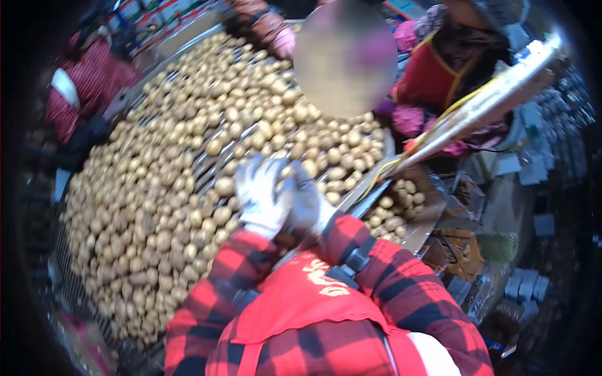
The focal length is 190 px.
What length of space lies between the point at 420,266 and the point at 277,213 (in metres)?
0.279

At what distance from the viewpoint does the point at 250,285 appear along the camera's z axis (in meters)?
0.317

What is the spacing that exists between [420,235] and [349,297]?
0.597m

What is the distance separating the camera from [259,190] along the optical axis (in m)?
0.335

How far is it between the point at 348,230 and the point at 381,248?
0.235 feet

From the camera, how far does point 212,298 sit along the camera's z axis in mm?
271

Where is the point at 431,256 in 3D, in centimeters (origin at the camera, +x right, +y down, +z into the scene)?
(68.5, 32.9, 91.6)

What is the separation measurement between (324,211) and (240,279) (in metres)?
0.204

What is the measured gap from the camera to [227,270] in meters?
0.295

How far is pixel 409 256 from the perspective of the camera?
32.1 cm

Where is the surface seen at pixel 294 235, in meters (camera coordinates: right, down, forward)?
(-0.047, 0.100, 0.528)

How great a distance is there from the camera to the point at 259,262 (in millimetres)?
326

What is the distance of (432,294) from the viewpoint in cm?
19.9

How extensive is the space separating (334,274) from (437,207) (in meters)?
0.635

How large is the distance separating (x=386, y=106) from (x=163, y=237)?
29.95 inches

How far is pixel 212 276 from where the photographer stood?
0.967 feet

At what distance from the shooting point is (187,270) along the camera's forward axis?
1.383 feet

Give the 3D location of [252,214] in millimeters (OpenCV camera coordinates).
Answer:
(-107, 28, 335)
